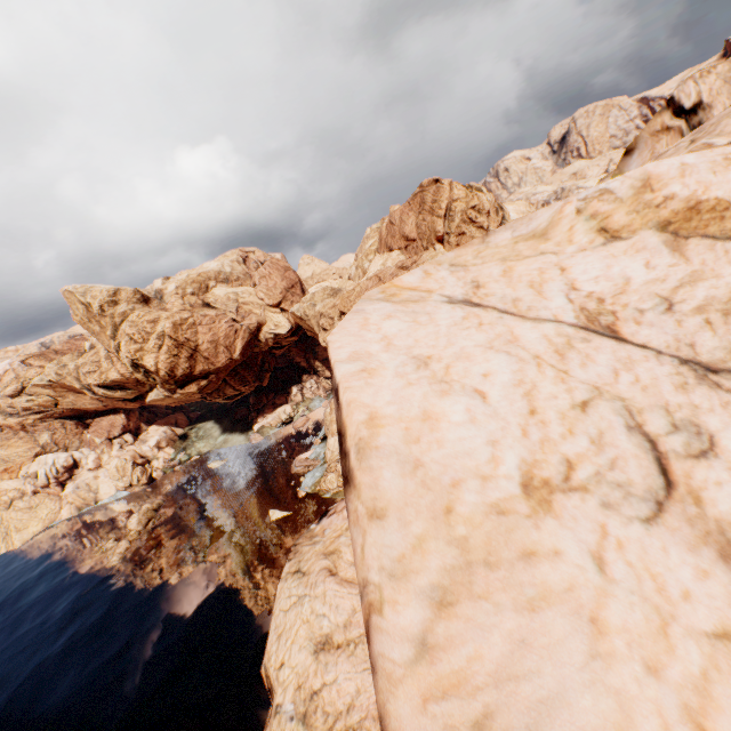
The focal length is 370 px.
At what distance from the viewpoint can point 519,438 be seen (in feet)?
16.7

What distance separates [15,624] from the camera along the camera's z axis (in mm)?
51375

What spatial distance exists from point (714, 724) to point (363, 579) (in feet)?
10.8

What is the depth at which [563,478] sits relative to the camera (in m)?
4.77

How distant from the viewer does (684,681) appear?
3.32 meters

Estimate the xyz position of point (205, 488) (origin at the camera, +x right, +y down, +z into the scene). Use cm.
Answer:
(-3161, 2419, 7200)

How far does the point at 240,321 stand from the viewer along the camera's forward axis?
3007 inches

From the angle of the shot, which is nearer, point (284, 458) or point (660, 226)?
point (660, 226)

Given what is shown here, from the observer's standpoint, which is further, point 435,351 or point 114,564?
point 114,564

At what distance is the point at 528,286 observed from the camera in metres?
7.67

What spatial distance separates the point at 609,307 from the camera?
6.93m

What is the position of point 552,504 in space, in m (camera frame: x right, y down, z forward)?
(2.32, 1.72, 4.53)

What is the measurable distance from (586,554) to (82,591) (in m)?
72.4

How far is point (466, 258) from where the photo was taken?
855cm

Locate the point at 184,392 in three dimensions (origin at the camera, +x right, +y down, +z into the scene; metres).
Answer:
(-35.17, 5.21, 71.00)

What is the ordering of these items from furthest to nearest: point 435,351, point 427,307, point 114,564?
point 114,564, point 427,307, point 435,351

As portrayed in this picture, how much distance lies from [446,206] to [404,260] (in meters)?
11.4

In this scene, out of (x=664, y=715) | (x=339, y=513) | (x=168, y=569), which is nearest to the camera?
(x=664, y=715)

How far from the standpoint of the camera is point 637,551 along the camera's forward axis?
423 centimetres

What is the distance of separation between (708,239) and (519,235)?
11.5ft

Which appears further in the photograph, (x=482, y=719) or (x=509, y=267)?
(x=509, y=267)

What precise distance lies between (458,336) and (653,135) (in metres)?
14.5

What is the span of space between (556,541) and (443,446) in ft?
5.40
